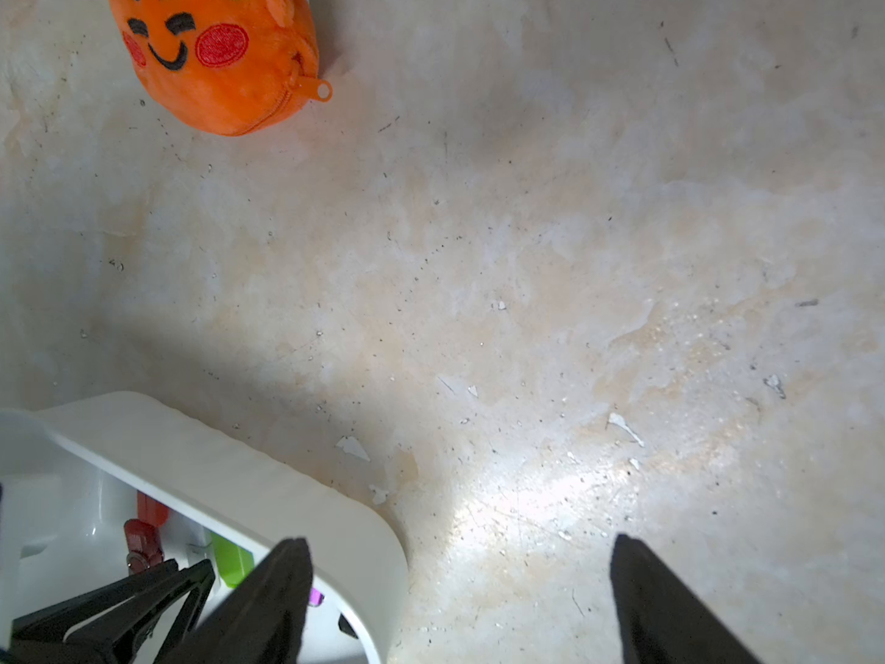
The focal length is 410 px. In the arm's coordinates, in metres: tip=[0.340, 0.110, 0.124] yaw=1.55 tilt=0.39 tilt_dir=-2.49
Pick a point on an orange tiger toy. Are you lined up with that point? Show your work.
Orange tiger toy: pixel (216, 31)
Where the gripper would land: (503, 401)
Offset right in the picture ≈ -0.105 m
Offset up in the picture ≈ 0.143 m
Picture right, in the arm's axes = (cos(yaw), sin(yaw)) = (cos(1.55), sin(1.55)) = (0.021, 1.000)
Picture up, in the arm's axes = (-sin(yaw), cos(yaw)) = (-1.000, 0.021)
Move = offset right × picture right + offset up × picture up = -0.105 × (0.021, 1.000) + 0.143 × (-1.000, 0.021) = (-0.145, -0.102) m
Goal = tip + move = (0.340, 0.110) + (-0.145, -0.102) = (0.195, 0.008) m
Distance to move = √((-0.145)² + (-0.102)²) = 0.177 m
Lined up (within 0.02 m)? 0.177 ≥ 0.02, so no
